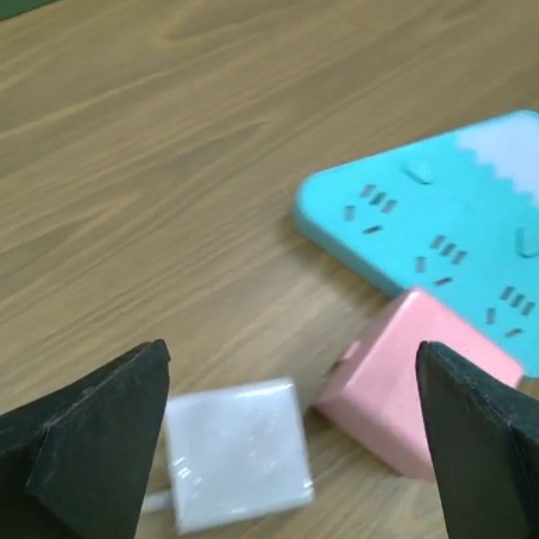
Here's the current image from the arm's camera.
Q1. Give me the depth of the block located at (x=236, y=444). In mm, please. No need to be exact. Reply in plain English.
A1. It's roughly 226 millimeters from the lens.

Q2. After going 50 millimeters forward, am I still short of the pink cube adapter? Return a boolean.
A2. False

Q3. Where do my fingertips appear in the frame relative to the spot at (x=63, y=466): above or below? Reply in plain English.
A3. The fingertips appear above the spot at (x=63, y=466) in the frame.

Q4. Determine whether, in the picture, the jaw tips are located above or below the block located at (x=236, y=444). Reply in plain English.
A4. In the picture, the jaw tips are above the block located at (x=236, y=444).

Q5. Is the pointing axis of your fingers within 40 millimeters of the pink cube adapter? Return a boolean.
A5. False

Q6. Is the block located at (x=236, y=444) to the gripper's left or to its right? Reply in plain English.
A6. Left.

